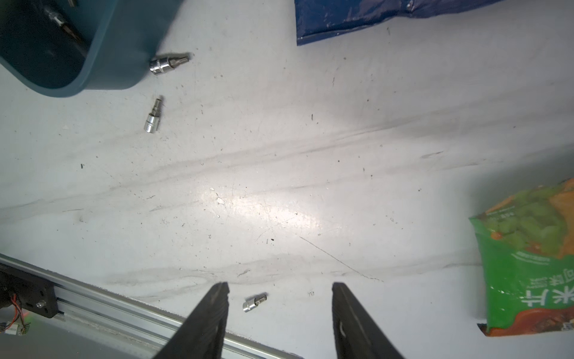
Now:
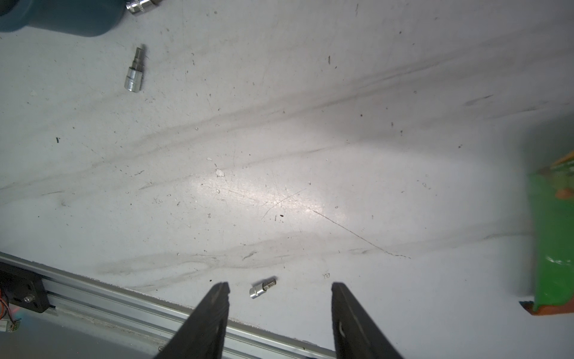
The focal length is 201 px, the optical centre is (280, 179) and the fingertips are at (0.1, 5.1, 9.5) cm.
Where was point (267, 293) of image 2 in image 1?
[258, 307]
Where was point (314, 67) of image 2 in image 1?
[300, 122]
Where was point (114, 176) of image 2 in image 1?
[128, 199]
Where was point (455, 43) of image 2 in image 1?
[411, 110]
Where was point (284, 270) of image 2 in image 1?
[274, 287]
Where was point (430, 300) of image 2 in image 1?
[401, 319]
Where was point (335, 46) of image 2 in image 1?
[317, 107]
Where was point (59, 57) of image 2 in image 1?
[90, 100]
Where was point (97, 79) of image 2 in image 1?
[121, 120]
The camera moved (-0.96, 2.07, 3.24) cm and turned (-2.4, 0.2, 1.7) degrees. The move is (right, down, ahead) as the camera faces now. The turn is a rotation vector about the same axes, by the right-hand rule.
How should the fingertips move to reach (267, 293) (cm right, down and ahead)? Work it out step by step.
Match in image 1: (258, 307)
Lens distortion: small
With the camera's turn undone = (258, 307) rotated by (2.4, -0.2, -1.7) degrees = (261, 296)
Shift in x = 261 - 267 = -6 px, too small to triangulate
Estimated depth ≈ 22.8 cm
Right of the camera ≈ -1.5 cm
Down from the camera ≈ 12.0 cm
From the fingertips = (right, down, depth) - fingertips = (-1.5, 12.0, 22.8) - (0.1, 5.1, 9.5) = (-1.6, 6.9, 13.3) cm
Would the fingertips close on that exact spot? no
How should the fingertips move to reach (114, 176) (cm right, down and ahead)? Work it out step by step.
Match in image 1: (128, 199)
Lens distortion: small, but non-square pixels can throw off triangulation
Estimated depth ≈ 21.3 cm
Right of the camera = (x - centre x) * depth / focal length = (114 - 280) * 21.3 / 201 = -17.6 cm
Down from the camera = (y - centre y) * depth / focal length = (176 - 179) * 21.3 / 201 = -0.3 cm
From the fingertips = (right, down, depth) - fingertips = (-17.6, -0.3, 21.3) - (0.1, 5.1, 9.5) = (-17.7, -5.4, 11.8) cm
Would the fingertips close on that exact spot? no
